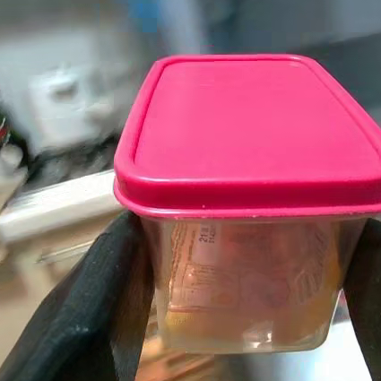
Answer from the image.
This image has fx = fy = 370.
Question: If I'm looking through this camera, how far away is the pink lid at [255, 199] (centimeters)?
Answer: roughly 7.0 centimeters

Question: delta depth pixel [9, 242] vs pixel [255, 215] (centimeters)?
Answer: roughly 55.8 centimeters

Question: What's the depth of pixel [74, 10] in this frame (centimeters)?
Answer: roughly 90.8 centimeters

Question: Can you see whether pixel [171, 306] or pixel [113, 308] is farther from the camera?
Answer: pixel [171, 306]

Question: How far back from the lens is pixel [314, 29] (centimeters)?
Answer: roughly 33.3 centimeters

Question: From where this photo was taken, how far away is pixel [152, 142] (centimeters)?
Answer: roughly 8.6 centimeters

Question: Estimate, in the real 3D scene, the distance from pixel [113, 308] to the pink lid at [255, 199]. Use centimeters.
Answer: roughly 3.2 centimeters

